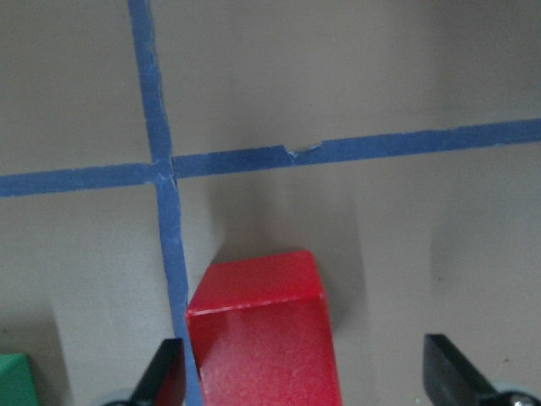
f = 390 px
Q: To aim at the red block, where should the TCP go, across and up or down? A rough figure will do. Say it as you would aloud.
A: two centimetres left, then two centimetres up
